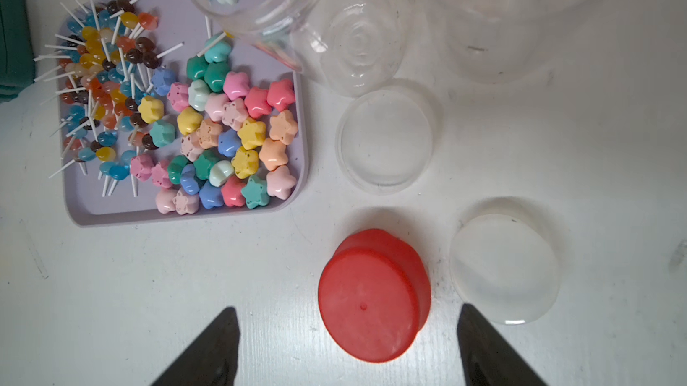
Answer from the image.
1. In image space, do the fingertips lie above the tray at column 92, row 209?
no
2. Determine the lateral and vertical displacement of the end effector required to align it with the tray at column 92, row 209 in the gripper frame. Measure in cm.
27.7 cm left, 9.4 cm down
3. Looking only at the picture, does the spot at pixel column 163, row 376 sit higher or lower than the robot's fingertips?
lower
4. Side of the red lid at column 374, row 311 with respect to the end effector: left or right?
right
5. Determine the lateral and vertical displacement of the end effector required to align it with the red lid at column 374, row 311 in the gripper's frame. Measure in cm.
1.9 cm right, 5.9 cm down
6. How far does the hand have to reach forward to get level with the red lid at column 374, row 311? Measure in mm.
approximately 50 mm
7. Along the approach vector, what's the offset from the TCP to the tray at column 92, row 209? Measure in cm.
approximately 19.2 cm
